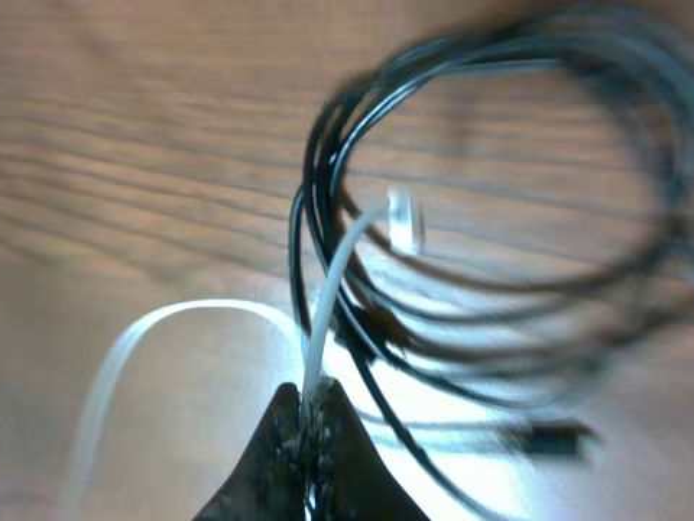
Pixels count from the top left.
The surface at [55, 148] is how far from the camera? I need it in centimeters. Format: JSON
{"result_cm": 23.1}
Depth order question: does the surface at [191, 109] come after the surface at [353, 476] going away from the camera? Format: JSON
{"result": true}
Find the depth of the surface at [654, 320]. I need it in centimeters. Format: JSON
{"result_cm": 18.3}
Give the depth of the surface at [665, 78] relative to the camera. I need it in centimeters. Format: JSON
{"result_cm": 16.2}
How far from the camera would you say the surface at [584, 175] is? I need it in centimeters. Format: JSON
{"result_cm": 17.5}
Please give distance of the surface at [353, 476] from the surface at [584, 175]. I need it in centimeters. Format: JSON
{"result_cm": 15.2}
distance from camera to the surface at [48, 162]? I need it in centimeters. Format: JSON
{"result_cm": 23.4}
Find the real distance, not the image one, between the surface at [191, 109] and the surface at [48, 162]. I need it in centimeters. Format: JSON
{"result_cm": 9.5}
